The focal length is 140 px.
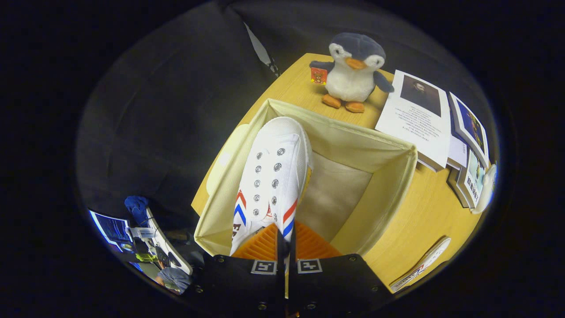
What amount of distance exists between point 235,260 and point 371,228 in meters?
0.149

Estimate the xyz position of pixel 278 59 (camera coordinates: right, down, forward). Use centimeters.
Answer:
(-5.6, -77.0, 69.5)

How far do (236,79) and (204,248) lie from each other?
0.863 metres

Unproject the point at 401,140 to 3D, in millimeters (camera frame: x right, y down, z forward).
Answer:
(119, -28, 114)

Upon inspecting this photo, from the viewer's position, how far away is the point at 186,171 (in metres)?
0.748

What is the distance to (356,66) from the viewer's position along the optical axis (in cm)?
17.2

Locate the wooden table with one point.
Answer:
[423, 220]

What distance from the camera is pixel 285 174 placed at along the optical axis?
13.2 centimetres

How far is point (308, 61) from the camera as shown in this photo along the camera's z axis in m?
0.425

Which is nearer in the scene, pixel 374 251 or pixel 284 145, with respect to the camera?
pixel 284 145

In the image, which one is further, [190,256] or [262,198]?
[190,256]

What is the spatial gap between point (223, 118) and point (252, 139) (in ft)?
2.326

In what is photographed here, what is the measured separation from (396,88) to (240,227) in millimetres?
442

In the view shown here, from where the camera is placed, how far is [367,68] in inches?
6.70

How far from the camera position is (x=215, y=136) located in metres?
0.800

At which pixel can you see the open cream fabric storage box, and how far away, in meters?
(397, 185), 0.126 meters

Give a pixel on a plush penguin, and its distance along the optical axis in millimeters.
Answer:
(353, 70), 199 millimeters

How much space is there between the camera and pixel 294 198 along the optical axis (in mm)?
124

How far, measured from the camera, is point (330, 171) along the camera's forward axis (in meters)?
0.294

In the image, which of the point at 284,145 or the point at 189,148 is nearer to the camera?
the point at 284,145
